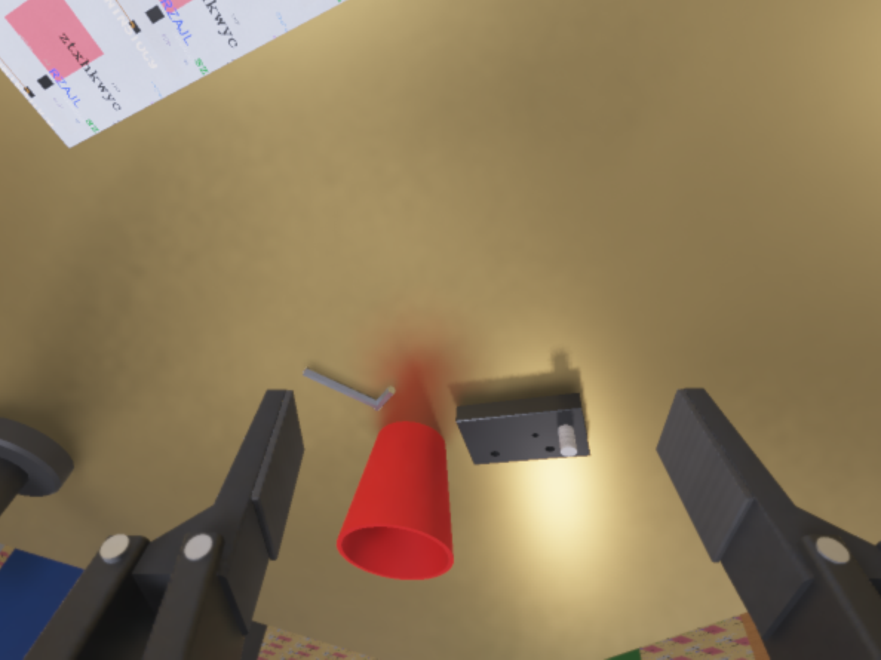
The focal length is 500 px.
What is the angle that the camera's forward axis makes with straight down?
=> 42 degrees
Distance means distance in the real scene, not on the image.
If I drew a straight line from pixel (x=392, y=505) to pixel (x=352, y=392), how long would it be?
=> 0.073 m
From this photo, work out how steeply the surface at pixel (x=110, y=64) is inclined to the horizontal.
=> 0 degrees
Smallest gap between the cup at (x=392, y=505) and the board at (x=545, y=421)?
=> 0.016 m
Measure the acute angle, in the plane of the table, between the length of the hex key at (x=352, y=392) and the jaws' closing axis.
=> 31 degrees
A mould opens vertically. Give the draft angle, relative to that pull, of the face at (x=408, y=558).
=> 8 degrees
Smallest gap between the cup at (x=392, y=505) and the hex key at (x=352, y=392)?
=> 0.018 m
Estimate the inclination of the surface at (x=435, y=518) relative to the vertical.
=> 8 degrees
